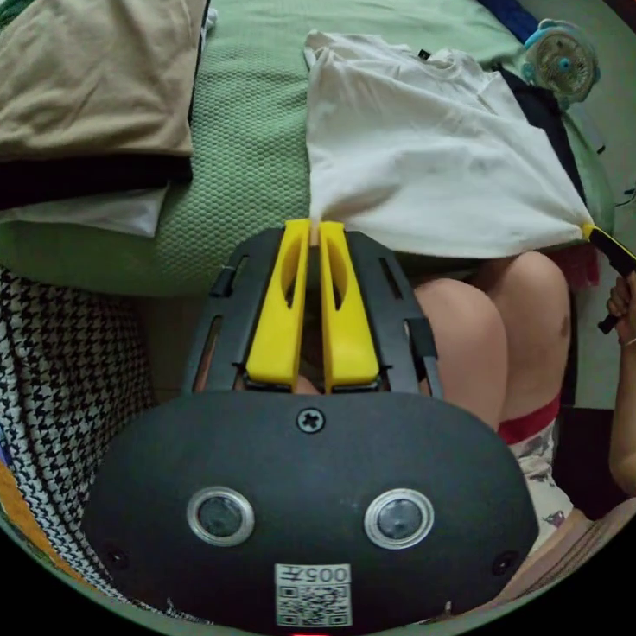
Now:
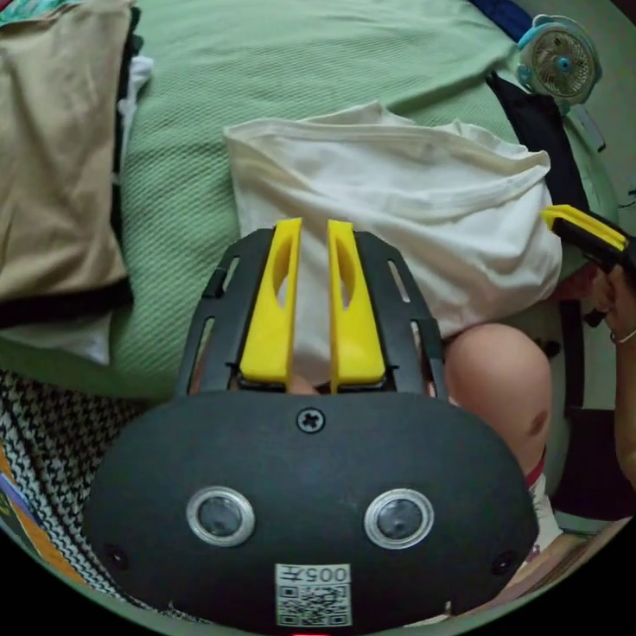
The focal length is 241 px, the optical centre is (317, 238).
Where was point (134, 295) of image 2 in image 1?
[193, 176]
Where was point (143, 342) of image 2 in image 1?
[193, 218]
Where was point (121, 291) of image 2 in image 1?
[184, 167]
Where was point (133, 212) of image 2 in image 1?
[201, 114]
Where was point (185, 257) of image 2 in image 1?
[246, 149]
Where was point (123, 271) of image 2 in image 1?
[191, 148]
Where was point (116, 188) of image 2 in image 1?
[194, 88]
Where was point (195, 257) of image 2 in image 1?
[255, 149]
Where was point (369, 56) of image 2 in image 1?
[394, 36]
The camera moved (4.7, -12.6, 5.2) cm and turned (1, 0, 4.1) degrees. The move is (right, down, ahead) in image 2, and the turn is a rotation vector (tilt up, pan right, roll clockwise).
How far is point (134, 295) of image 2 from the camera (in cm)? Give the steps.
Same point in image 1: (193, 176)
Lens distortion: too large to triangulate
Depth: about 22.4 cm
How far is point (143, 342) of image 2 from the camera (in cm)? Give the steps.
Same point in image 1: (193, 218)
Lens distortion: too large to triangulate
Depth: about 21.7 cm
